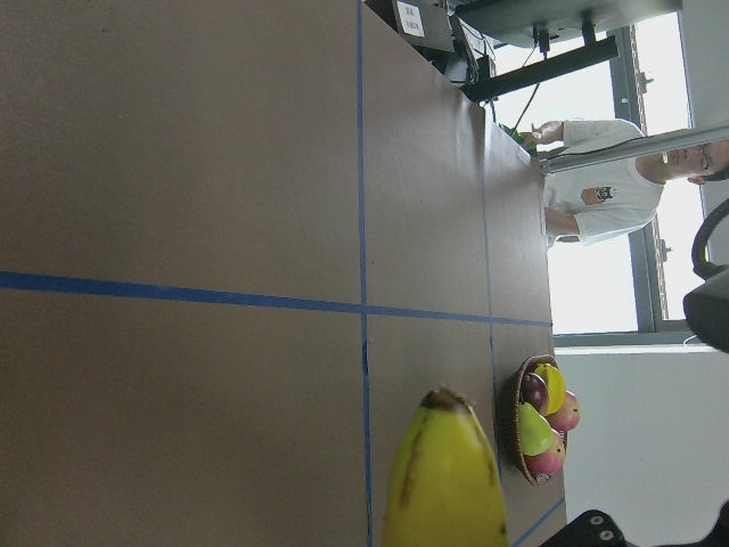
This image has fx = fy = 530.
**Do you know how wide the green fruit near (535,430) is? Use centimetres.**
Maybe 5.6 cm.

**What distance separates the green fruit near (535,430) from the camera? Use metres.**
I'd say 0.886 m.

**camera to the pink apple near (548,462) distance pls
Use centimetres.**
It's roughly 93.0 cm from the lens.

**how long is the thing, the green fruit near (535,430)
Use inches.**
It's 3.1 in long.

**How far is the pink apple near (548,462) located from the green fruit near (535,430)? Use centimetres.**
Just about 8.9 cm.

